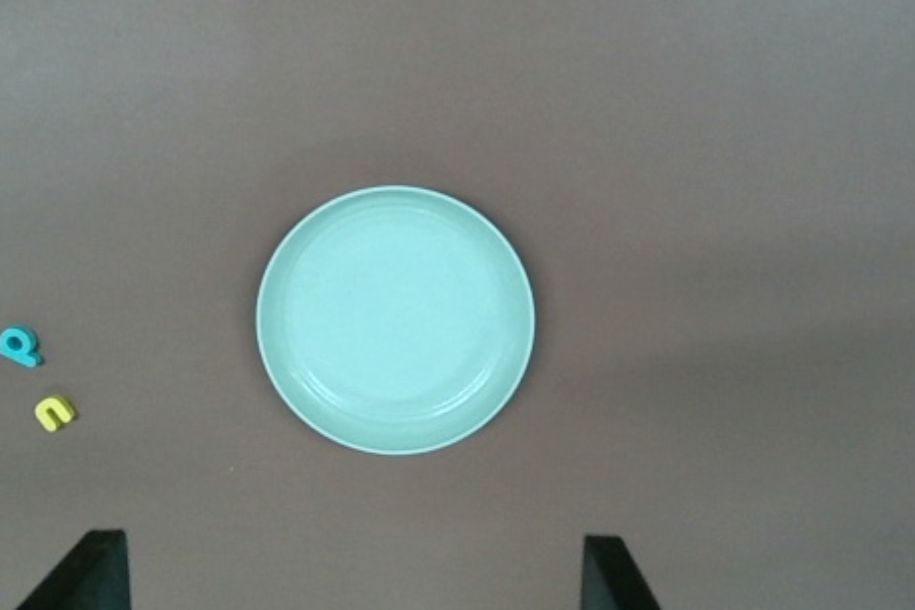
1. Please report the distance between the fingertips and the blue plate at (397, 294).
404 mm
